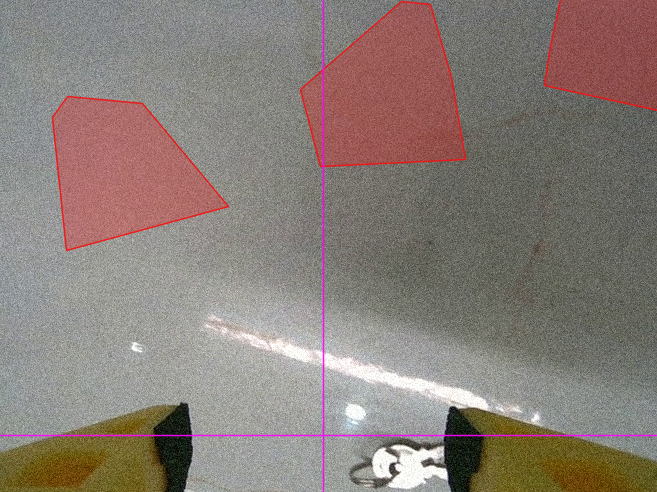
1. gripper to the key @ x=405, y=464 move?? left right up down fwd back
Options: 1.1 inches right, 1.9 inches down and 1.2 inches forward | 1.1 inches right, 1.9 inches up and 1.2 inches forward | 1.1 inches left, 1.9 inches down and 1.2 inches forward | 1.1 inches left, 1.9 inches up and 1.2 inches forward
1.1 inches right, 1.9 inches down and 1.2 inches forward
